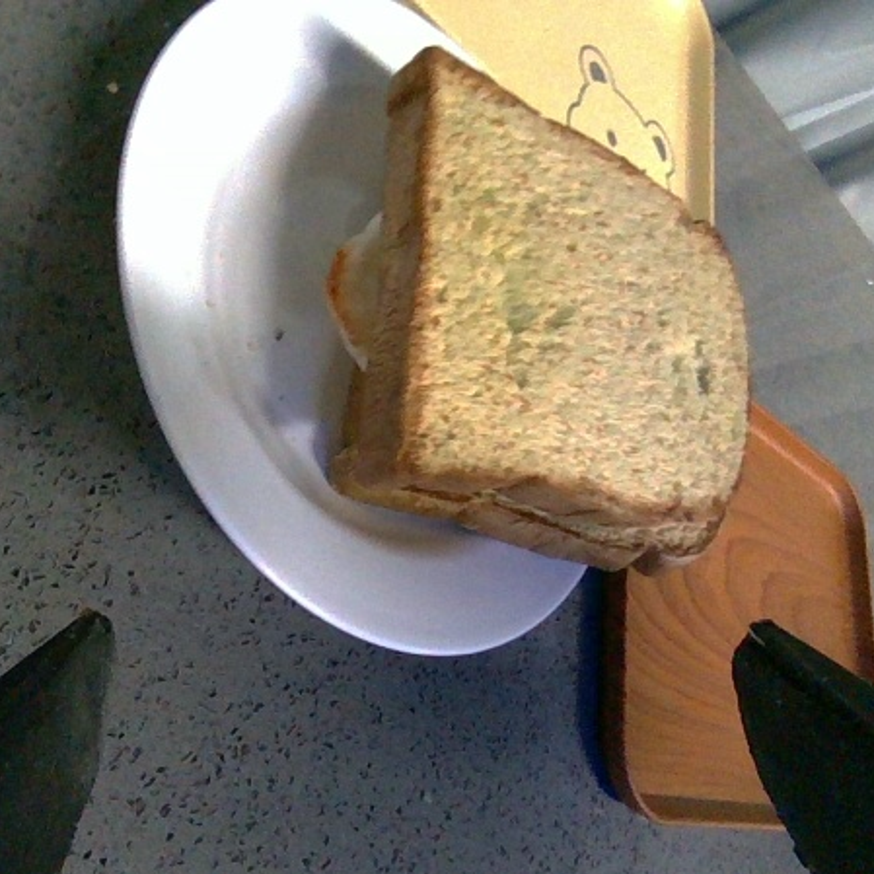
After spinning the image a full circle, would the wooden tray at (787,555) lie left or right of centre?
right
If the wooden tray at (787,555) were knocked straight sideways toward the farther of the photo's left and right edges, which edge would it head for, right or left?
left
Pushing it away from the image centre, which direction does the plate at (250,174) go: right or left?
left
